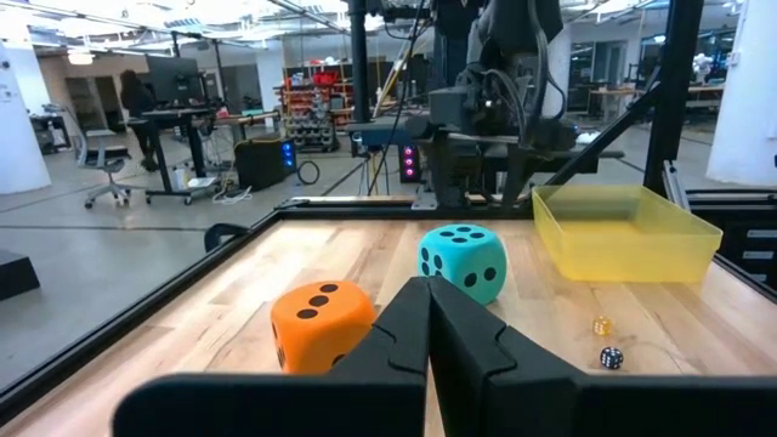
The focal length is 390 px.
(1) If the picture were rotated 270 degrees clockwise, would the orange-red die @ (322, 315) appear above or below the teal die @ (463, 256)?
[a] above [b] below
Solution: [b]
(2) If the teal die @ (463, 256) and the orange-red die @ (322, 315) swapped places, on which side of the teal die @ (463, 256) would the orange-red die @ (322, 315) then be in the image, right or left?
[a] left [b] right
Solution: [b]
